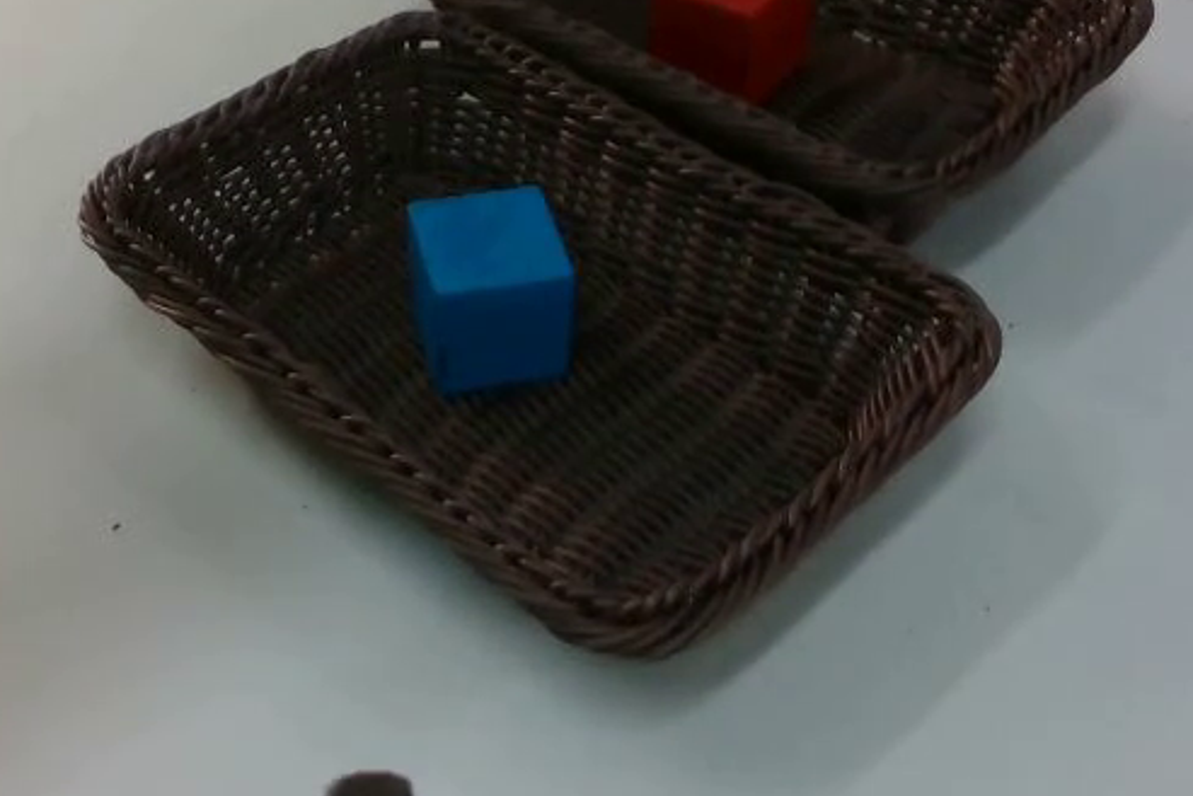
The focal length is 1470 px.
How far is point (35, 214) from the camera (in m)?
0.626
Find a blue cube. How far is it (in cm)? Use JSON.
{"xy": [492, 267], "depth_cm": 50.1}
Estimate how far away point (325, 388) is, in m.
0.471
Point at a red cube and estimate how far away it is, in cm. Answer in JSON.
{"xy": [734, 8], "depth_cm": 59.6}
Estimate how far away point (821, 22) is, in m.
0.687
